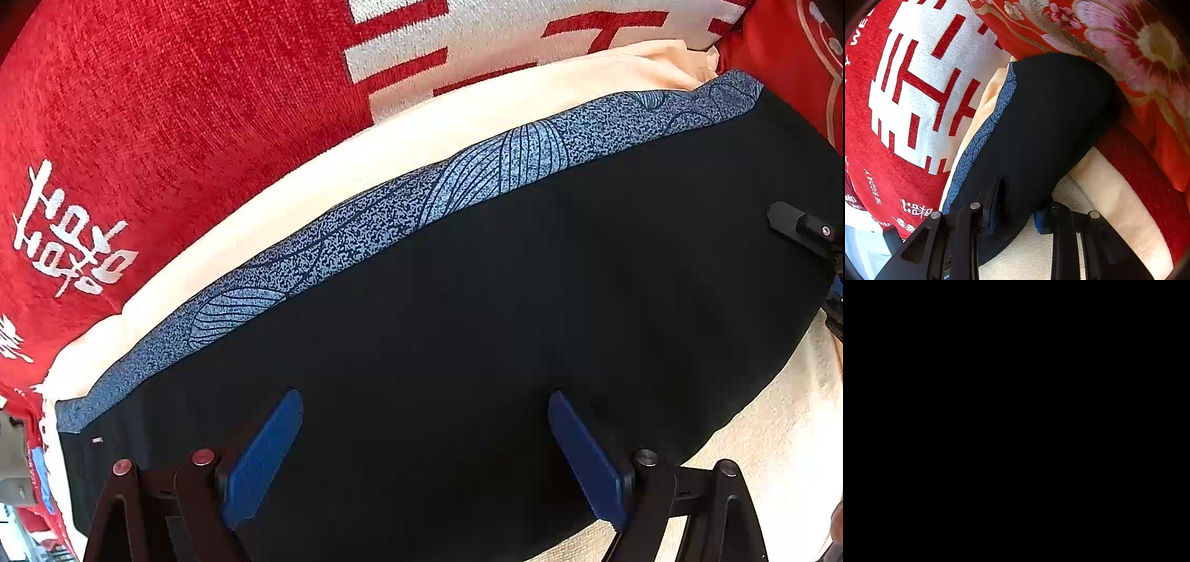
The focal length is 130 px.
point (915,78) camera range:
0.149 m
point (995,210) distance from lens:
0.080 m
range to point (992,51):
0.170 m
camera range to point (956,79):
0.178 m
measured depth of point (1010,219):
0.095 m
Distance (point (936,57), point (992,51)):
0.090 m
shallower of point (923,139) and point (936,57):
Point (936,57)
